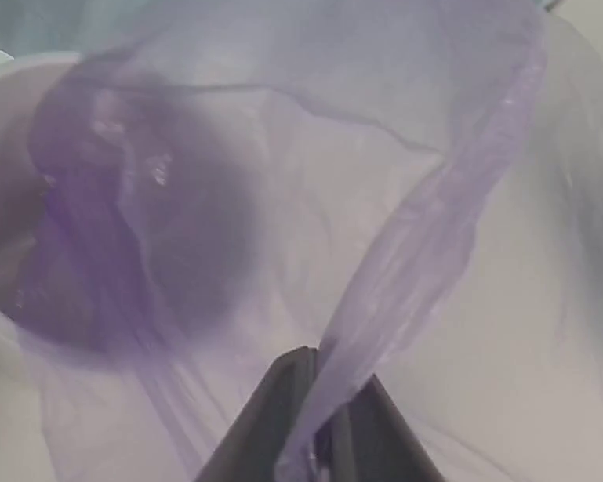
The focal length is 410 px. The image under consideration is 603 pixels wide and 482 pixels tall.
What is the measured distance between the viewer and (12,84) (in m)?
0.220

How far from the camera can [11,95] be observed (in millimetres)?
226

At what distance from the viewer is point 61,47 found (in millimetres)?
403

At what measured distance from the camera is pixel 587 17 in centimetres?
151.0

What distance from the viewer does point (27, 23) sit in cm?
38.0

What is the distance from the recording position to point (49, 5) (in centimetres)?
36.2

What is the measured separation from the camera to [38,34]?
0.392 meters
